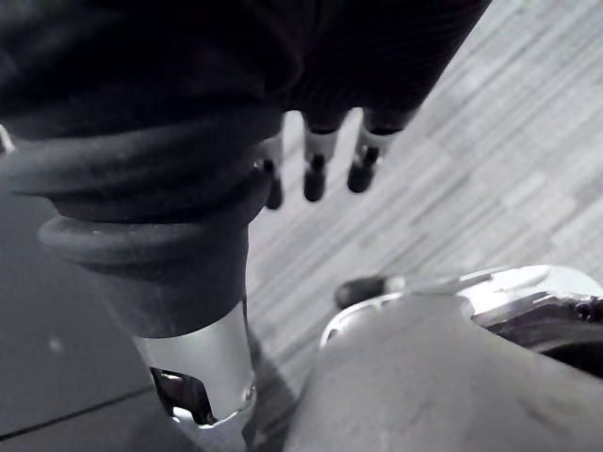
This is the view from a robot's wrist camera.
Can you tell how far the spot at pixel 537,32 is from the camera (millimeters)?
approx. 523 millimeters
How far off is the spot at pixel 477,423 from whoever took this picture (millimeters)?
approx. 77 millimeters
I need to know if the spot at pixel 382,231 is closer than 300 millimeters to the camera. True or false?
false
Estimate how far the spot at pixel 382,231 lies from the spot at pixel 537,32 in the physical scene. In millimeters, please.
approx. 474 millimeters
